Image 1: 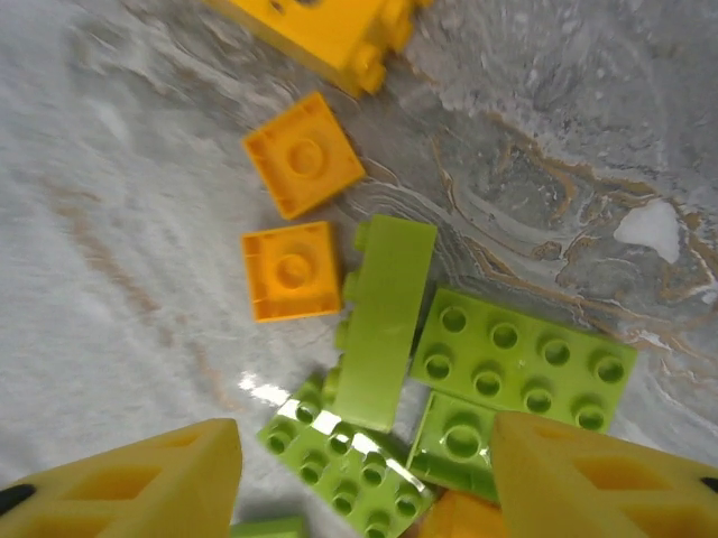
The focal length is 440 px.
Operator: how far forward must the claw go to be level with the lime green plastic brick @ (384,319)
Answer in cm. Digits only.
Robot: 4.2
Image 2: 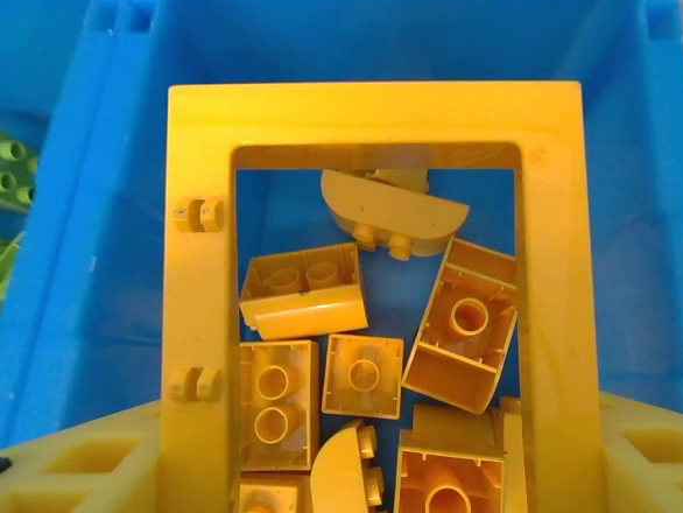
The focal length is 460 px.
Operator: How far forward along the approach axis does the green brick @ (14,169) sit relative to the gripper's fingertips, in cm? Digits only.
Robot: 14.1
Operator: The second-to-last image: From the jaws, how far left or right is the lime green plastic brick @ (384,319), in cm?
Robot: right by 0.6
